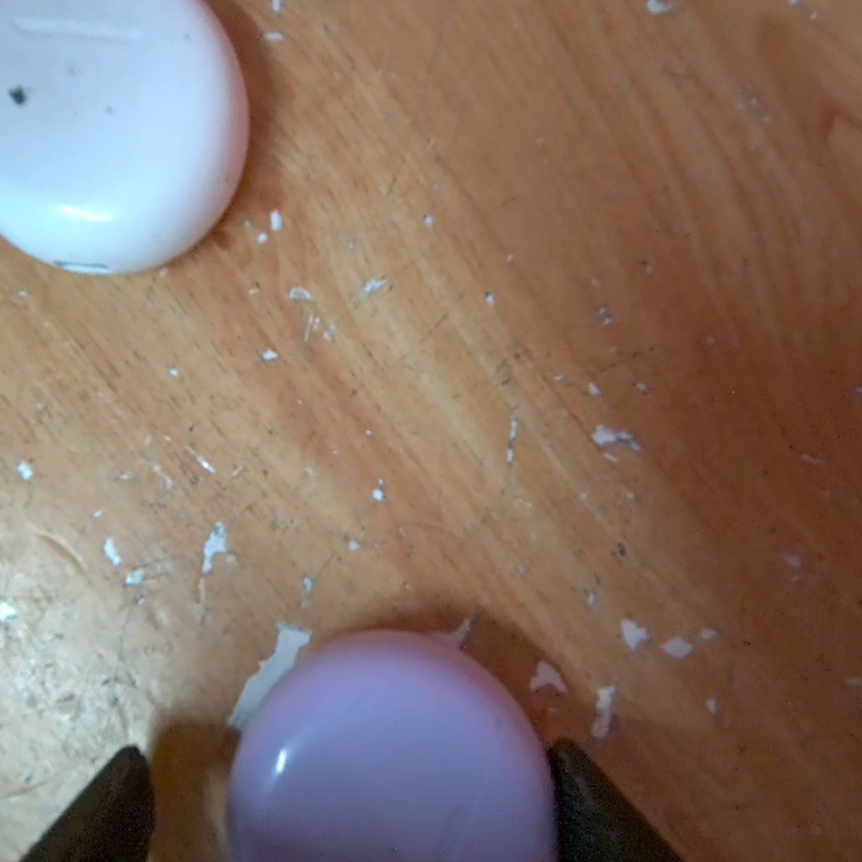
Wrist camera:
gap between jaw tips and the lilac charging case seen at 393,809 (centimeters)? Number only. 1.5
